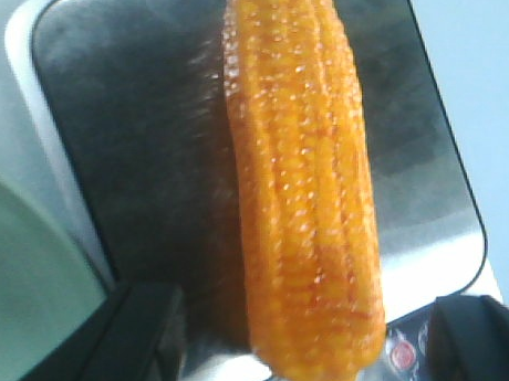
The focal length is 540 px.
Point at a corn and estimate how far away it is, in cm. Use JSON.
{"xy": [290, 81], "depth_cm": 15.5}
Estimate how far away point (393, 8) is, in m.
0.211
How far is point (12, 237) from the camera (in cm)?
18.0
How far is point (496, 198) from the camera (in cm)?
26.8
